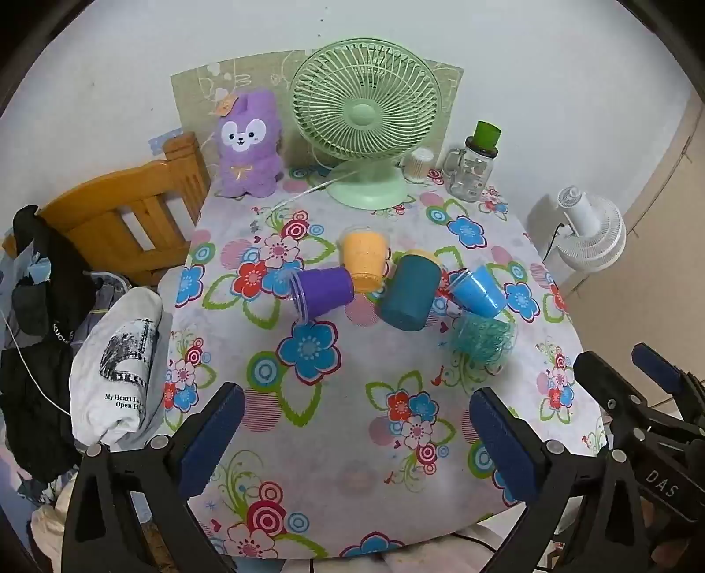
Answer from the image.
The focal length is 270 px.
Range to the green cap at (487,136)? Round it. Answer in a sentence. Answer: Relative to the camera, the green cap at (487,136) sits at a depth of 16 inches.
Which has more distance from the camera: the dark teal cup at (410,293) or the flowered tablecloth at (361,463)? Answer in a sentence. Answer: Of the flowered tablecloth at (361,463) and the dark teal cup at (410,293), the camera is farther from the dark teal cup.
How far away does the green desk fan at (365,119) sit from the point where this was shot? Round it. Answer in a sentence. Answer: From where the picture was taken, the green desk fan at (365,119) is about 12 inches away.
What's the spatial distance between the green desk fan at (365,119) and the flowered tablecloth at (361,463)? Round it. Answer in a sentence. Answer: The distance of the green desk fan at (365,119) from the flowered tablecloth at (361,463) is about 17 inches.
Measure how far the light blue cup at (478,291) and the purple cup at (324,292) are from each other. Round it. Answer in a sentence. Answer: The direct distance between the light blue cup at (478,291) and the purple cup at (324,292) works out to 9 inches.
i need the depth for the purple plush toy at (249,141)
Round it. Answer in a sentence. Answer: The scene depth at the purple plush toy at (249,141) is 16 inches.
